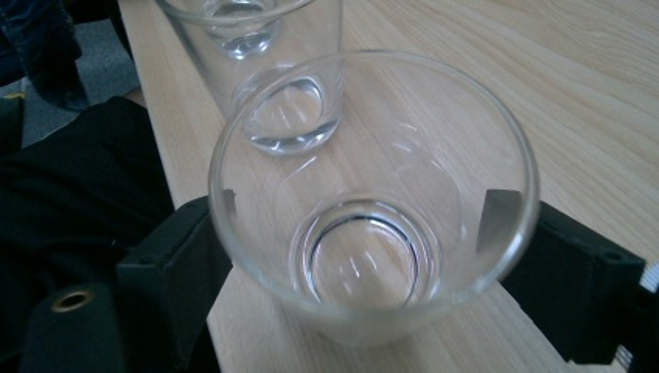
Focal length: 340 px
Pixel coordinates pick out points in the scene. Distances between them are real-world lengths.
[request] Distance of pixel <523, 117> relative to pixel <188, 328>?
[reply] 0.192m
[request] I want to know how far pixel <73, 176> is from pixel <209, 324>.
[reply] 0.182m
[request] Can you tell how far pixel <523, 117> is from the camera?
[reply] 0.186m
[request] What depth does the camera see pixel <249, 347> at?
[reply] 0.136m
